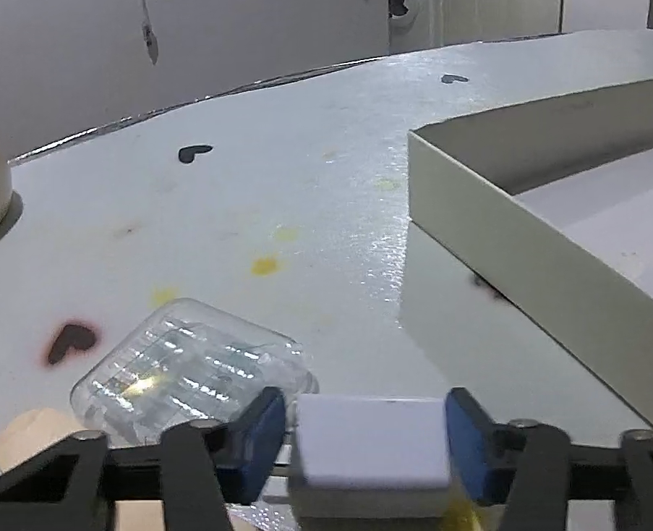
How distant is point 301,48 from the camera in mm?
1219

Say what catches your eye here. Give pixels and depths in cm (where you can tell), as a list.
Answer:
- beige box [476,210]: 23.4 cm
- clear plastic case [194,377]
- small white block [372,454]: 15.2 cm

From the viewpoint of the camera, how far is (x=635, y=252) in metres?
0.252

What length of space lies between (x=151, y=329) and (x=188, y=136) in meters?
0.238

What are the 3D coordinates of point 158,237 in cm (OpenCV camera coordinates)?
(-9.8, -1.6, 30.6)

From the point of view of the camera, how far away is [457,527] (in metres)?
0.153

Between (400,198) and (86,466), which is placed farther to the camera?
(400,198)

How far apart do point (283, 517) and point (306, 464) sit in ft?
0.089

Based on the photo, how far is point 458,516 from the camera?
0.156 metres

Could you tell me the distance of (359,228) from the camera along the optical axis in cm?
29.6

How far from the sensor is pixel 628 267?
243 mm

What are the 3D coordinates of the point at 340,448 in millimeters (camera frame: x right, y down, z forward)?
(4, 54, 154)

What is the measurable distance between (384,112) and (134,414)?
1.076ft

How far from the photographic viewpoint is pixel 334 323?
0.236 m

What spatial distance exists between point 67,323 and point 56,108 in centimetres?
96.3

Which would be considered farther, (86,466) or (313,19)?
(313,19)

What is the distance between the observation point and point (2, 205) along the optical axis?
340 millimetres

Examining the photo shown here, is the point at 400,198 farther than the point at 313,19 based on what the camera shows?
No
